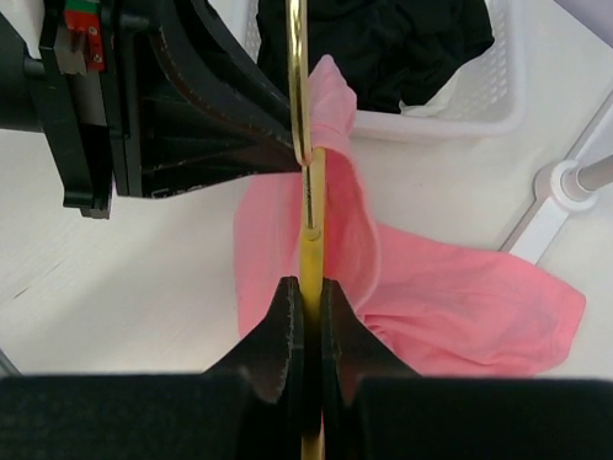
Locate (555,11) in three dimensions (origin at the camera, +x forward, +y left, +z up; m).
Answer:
(0.572, -0.304, 0.266)

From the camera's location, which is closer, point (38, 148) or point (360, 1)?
point (360, 1)

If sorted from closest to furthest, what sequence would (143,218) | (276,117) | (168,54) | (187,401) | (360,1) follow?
(187,401) < (168,54) < (276,117) < (360,1) < (143,218)

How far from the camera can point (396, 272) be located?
468mm

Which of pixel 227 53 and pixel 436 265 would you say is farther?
pixel 436 265

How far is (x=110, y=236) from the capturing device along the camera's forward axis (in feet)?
1.510

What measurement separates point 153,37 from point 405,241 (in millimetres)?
383

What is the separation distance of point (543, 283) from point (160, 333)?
0.363 metres

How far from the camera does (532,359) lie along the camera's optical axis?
439mm

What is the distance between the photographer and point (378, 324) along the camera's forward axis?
1.461 ft

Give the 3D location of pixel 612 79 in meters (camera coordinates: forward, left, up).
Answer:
(0.552, -0.361, 0.178)

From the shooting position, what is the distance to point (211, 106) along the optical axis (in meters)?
0.160

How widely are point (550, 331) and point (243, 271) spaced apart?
297 mm

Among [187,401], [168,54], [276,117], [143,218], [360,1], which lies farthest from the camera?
[143,218]

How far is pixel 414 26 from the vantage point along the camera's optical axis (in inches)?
16.24

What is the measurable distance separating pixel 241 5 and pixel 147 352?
1.049 feet

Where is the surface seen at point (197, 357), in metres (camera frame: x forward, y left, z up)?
(0.437, 0.098, -0.115)

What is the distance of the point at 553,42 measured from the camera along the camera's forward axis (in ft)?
1.838

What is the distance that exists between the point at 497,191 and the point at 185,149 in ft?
1.314

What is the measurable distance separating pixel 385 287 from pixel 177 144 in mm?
315

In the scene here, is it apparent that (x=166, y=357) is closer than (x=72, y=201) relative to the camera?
No

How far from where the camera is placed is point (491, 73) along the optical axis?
45.6 cm

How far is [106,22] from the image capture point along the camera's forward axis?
0.120 metres
